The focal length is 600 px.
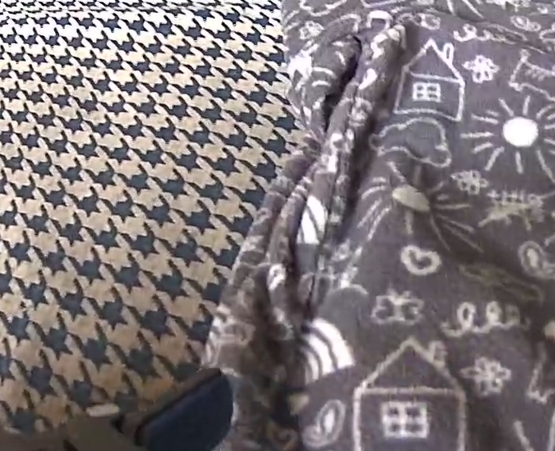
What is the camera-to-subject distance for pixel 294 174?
0.321 meters

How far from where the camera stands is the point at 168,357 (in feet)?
0.854

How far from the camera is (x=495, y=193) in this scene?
264 mm

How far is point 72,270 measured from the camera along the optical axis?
0.988ft

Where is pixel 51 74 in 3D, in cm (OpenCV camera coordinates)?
(-17.9, -11.3, 42.8)

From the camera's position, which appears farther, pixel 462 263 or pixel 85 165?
pixel 85 165

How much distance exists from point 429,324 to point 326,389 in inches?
1.80

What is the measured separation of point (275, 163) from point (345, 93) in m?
0.070

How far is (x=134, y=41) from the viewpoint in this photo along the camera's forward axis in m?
0.441

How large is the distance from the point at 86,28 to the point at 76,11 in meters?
0.032

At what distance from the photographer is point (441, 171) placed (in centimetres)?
27.6

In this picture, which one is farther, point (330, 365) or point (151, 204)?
point (151, 204)

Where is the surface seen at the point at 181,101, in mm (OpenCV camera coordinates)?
(-66, -81, 389)

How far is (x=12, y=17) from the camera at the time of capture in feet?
1.599

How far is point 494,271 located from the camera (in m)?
0.233

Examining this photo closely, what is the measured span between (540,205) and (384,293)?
93 millimetres

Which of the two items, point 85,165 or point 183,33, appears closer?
point 85,165
